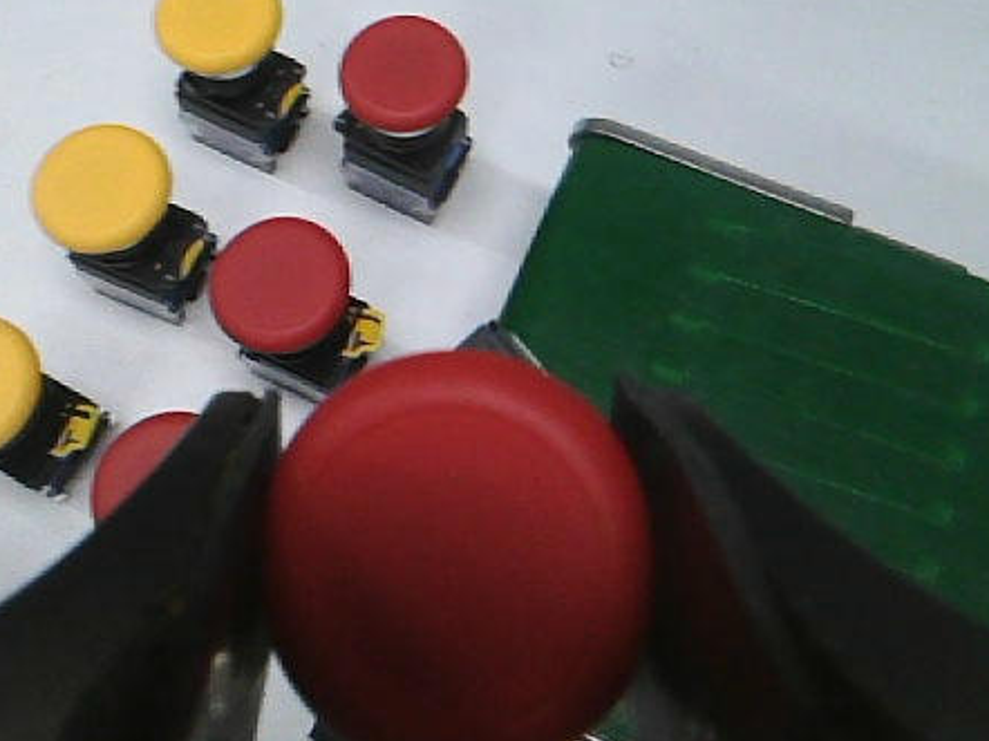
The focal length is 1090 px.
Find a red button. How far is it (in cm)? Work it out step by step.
Position in the image: (457, 524)
Edges: (269, 566), (650, 566)
Apparent span = 650 - 269 = 381 px
True span ≈ 3.5 cm
Distance from the camera = focal length × true span / apparent span = 1090 × 3.5 / 381 = 10.0 cm
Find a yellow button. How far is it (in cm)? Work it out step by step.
Position in the image: (220, 14)
Edges: (155, 19), (280, 19)
Apparent span = 280 - 155 = 125 px
True span ≈ 3.7 cm
Distance from the camera = focal length × true span / apparent span = 1090 × 3.7 / 125 = 32.3 cm
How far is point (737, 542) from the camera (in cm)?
8.7
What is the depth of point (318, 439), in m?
0.10
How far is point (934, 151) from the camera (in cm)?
39.0
